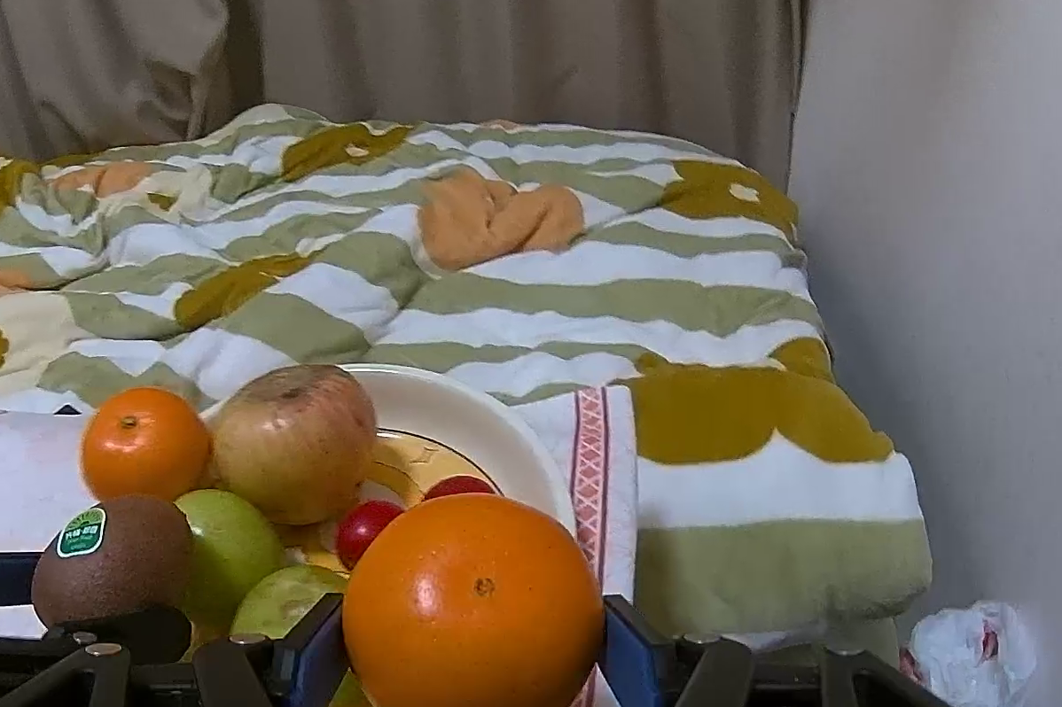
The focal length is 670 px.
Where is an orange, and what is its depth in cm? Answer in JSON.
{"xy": [472, 607], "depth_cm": 11.4}
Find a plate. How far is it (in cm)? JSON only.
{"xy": [438, 427], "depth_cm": 31.8}
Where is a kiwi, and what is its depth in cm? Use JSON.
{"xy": [117, 559], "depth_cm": 18.2}
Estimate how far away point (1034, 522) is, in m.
0.448
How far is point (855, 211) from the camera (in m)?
0.836
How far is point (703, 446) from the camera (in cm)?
44.3
